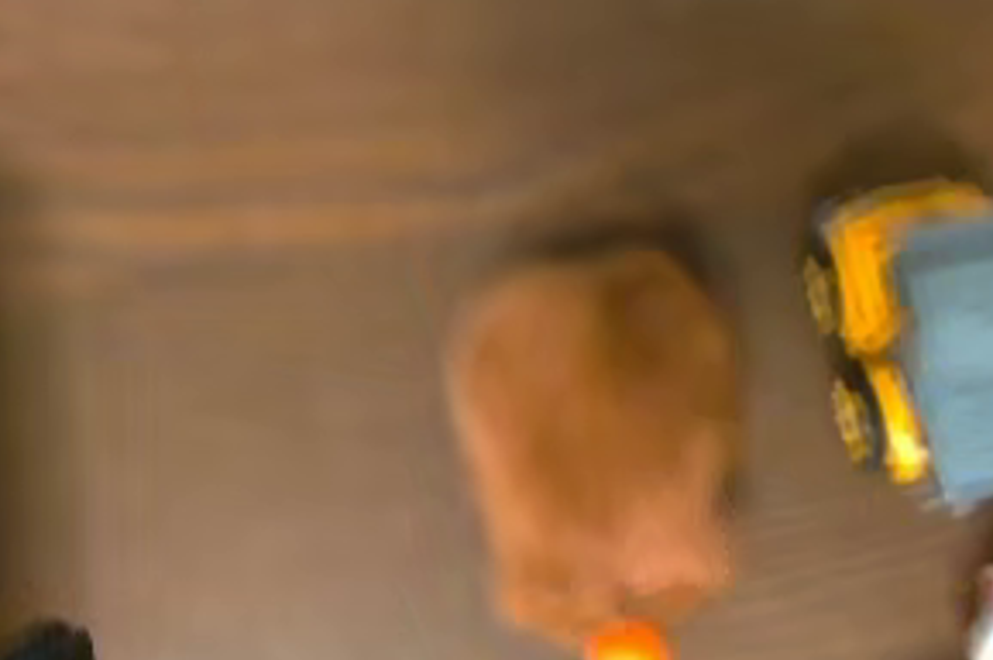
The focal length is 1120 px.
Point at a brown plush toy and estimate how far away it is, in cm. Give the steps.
Position in the image: (592, 352)
Opposite edges: (481, 502), (735, 460)
Size in pixels = √((735 − 481)² + (502 − 460)²) = 257 px
Physical size ≈ 7.1 cm
Distance from the camera = focal length × physical size ÷ size in pixels = 1120 × 7.1 ÷ 257 = 30.9 cm
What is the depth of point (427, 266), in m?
0.386
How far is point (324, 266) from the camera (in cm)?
38.5
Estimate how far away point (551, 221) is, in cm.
39.2
